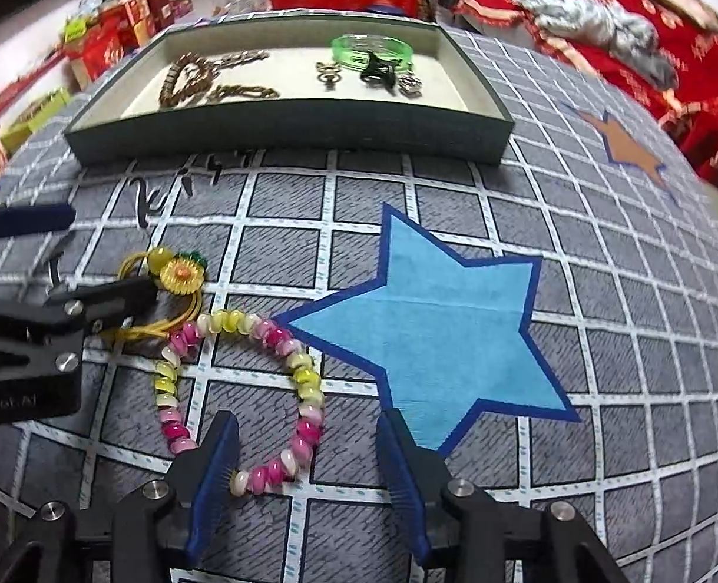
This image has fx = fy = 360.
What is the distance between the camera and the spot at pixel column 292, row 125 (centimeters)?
Its depth is about 19.2 cm.
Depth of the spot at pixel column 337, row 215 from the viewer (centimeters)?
About 17.9 cm.
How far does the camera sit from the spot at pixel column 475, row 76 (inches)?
The spot at pixel column 475, row 76 sits about 9.4 in away.
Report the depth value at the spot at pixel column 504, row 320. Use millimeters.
Close to 156 mm.
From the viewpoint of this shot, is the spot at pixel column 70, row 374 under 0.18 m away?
yes
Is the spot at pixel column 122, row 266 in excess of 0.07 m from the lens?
yes
